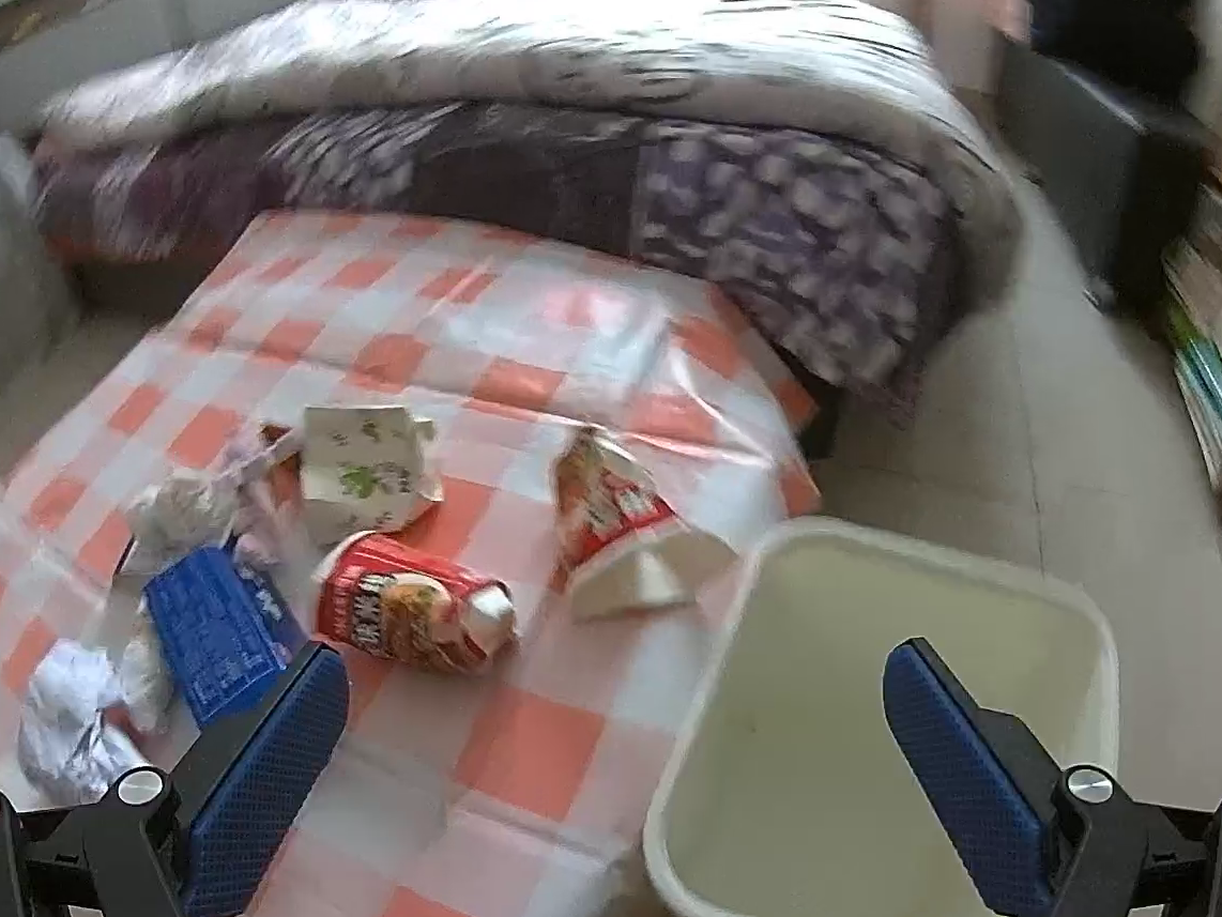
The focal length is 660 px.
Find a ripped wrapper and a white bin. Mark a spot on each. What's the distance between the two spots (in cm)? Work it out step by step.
Ripped wrapper: pixel (628, 551), depth ≈ 30.4 cm
White bin: pixel (794, 836), depth ≈ 41.5 cm
Gap across the image ≈ 26.0 cm
Depth gap = 41.5 − 30.4 = 11.1 cm
Distance = √(gap across the image² + depth gap²) = √(26.0² + 11.1²) = 28.3 cm
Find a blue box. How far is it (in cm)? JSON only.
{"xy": [230, 633], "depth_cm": 28.3}
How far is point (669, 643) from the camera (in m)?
0.32
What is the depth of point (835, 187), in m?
0.53
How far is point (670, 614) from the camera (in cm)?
33.1
